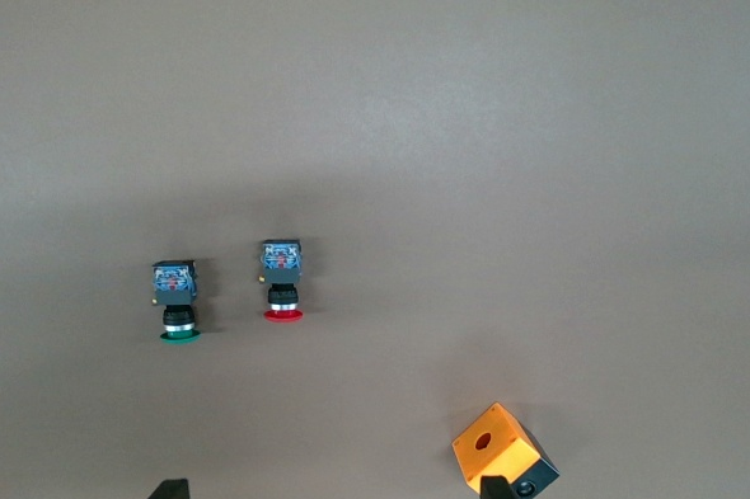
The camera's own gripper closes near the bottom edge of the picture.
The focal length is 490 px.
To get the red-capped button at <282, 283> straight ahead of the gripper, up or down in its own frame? In the end effector's frame, the vertical direction toward the red-capped button at <282, 283> is up.
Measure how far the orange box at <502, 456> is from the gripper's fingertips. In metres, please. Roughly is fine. The orange box at <502, 456> sits 0.36 m from the gripper's fingertips.
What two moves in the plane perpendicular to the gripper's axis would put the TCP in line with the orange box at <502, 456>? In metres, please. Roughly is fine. The in-plane displacement from the gripper axis to the orange box at <502, 456> amounts to 0.15 m right and 0.12 m down.
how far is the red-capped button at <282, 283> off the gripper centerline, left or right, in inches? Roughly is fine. The arm's lateral step to align the jaws with the red-capped button at <282, 283> is 3 in left.
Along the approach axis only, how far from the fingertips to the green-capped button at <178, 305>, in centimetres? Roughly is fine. The remaining forward travel before the fingers are even with the green-capped button at <178, 305> is 32 cm.
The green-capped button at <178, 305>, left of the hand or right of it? From the hand's current position, the green-capped button at <178, 305> is to the left.
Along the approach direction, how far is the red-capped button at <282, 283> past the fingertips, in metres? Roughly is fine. Moving straight along its axis, the tool tip reaches the level of the red-capped button at <282, 283> after 0.32 m.
